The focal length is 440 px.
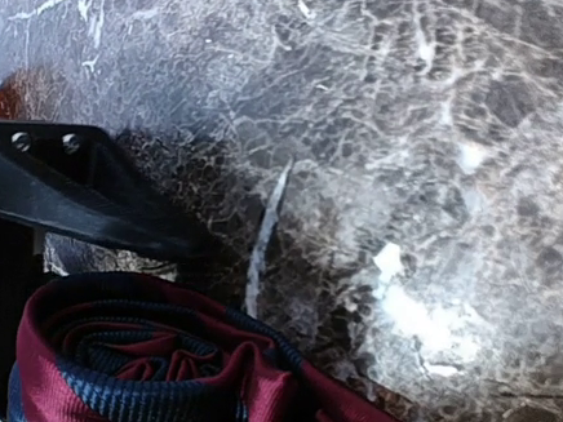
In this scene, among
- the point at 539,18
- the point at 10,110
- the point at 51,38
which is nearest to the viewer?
the point at 539,18

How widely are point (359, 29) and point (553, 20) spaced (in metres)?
0.04

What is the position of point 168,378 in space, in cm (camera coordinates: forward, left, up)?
(8.7, 2.4, -3.6)

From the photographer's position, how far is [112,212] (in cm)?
10.2

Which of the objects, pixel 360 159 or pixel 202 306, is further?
pixel 202 306

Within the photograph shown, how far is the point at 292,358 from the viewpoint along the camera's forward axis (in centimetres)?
9.3

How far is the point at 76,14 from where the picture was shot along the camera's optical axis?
18.6cm

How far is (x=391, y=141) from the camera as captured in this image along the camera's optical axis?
0.08 meters

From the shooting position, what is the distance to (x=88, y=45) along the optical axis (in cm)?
17.5

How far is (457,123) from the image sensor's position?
7.1 cm

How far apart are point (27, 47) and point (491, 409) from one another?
1.030 feet

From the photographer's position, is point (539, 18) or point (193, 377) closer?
point (539, 18)

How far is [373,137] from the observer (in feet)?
0.27

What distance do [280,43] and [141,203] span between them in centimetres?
5.7

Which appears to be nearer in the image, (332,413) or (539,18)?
(539,18)

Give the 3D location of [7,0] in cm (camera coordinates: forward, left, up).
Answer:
(31.7, 24.6, 19.4)

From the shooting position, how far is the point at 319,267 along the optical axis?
93 millimetres

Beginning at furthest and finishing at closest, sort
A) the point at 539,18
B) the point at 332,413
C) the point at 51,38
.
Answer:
the point at 51,38, the point at 332,413, the point at 539,18

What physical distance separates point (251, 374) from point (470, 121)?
64mm

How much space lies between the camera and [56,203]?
0.10 meters

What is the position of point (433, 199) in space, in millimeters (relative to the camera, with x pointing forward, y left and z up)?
(75, -27, 2)

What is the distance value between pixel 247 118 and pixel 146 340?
0.06 m
